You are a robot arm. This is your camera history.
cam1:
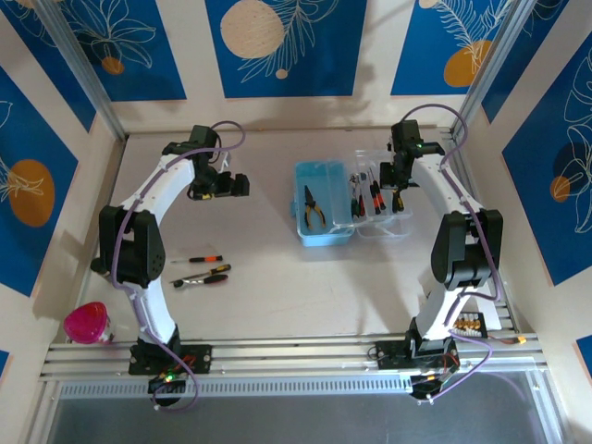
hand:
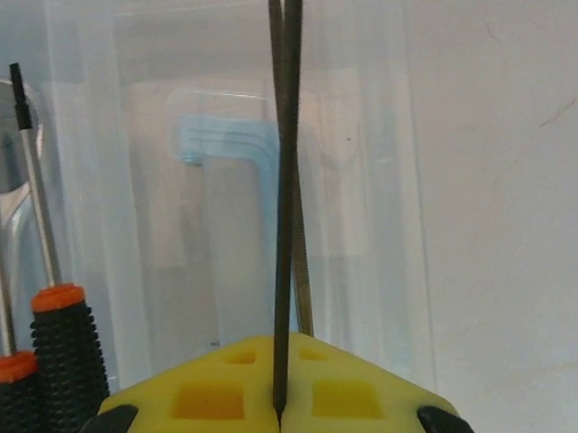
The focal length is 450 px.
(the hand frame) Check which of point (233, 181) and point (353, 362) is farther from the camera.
point (233, 181)
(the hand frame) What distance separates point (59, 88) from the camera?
20.1 centimeters
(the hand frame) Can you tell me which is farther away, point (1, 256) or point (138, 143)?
point (138, 143)
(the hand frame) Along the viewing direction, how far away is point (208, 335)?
21.5 centimeters
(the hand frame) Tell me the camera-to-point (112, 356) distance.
21.3 centimeters
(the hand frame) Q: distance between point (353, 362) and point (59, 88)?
18.9 centimeters
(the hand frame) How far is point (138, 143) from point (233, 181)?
4.8 centimeters
